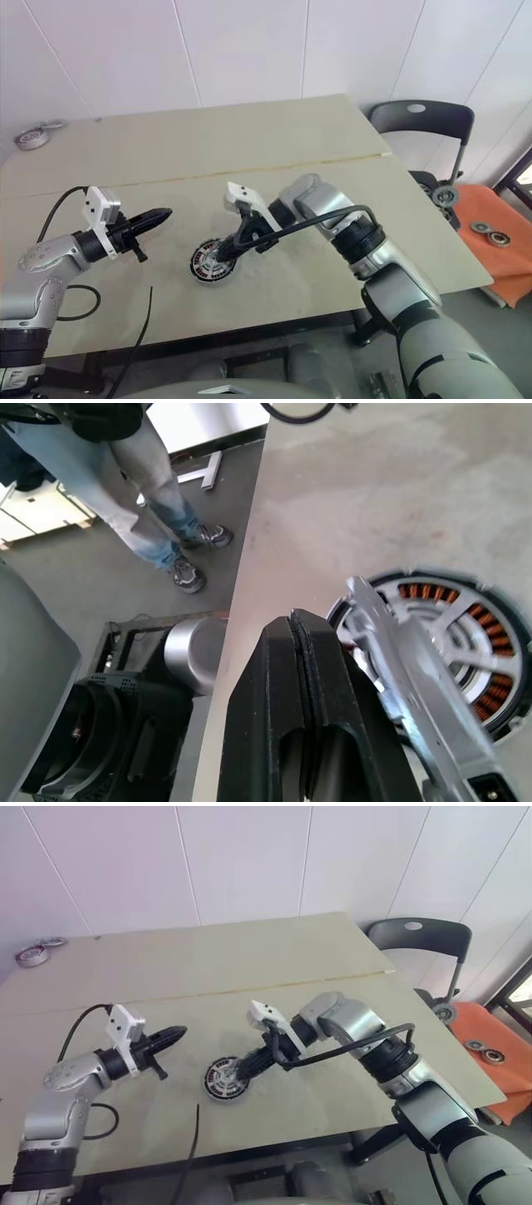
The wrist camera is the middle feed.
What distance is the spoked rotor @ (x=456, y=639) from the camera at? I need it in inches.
6.2 inches, roughly.

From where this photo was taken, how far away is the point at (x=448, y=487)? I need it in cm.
23.3 centimeters from the camera.

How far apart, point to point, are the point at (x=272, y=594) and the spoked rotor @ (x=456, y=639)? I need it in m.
Just about 0.121 meters.

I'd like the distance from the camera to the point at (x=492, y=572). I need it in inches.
That's 7.5 inches.

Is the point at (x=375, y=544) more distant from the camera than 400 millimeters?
no

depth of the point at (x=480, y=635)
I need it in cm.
Approximately 15.3 centimeters.

